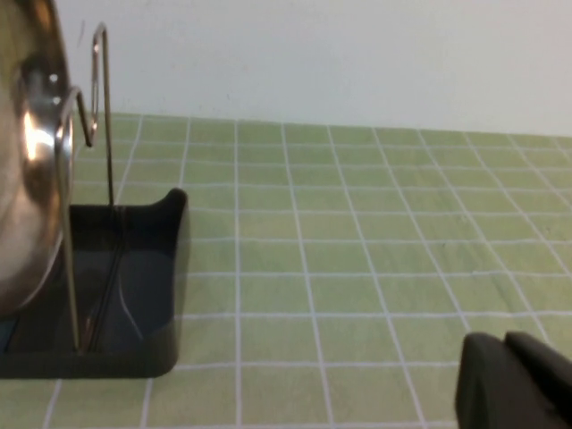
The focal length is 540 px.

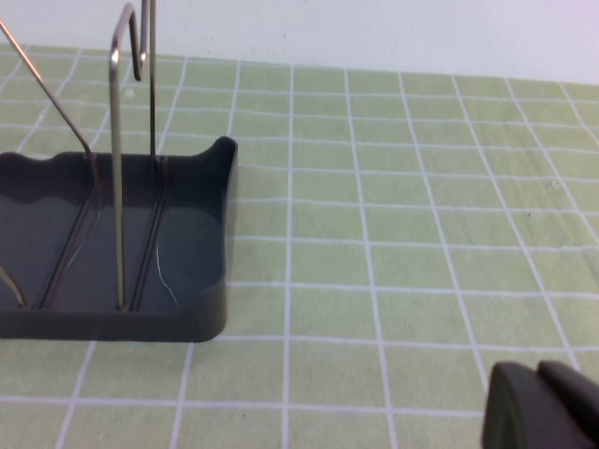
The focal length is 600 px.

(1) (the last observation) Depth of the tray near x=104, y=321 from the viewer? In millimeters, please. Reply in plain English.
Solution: It's 354 millimeters away.
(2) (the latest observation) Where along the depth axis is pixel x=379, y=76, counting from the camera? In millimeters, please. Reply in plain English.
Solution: About 675 millimeters.
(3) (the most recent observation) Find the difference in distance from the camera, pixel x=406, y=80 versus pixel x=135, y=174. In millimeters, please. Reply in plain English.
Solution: That's about 198 millimeters.
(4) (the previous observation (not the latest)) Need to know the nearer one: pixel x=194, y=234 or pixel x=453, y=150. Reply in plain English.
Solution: Pixel x=194, y=234 is nearer the lens.
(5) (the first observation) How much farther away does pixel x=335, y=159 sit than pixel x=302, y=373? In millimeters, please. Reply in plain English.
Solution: It's 249 millimeters deeper.
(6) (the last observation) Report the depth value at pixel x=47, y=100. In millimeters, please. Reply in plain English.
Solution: I'd estimate 590 millimeters.
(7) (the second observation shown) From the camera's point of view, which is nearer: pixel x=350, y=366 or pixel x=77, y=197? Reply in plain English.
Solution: Pixel x=350, y=366 sits closer.
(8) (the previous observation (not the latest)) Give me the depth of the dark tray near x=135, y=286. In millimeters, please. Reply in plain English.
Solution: 434 millimeters or so.
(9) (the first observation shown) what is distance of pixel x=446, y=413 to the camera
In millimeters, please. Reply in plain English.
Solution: It's 367 millimeters away.
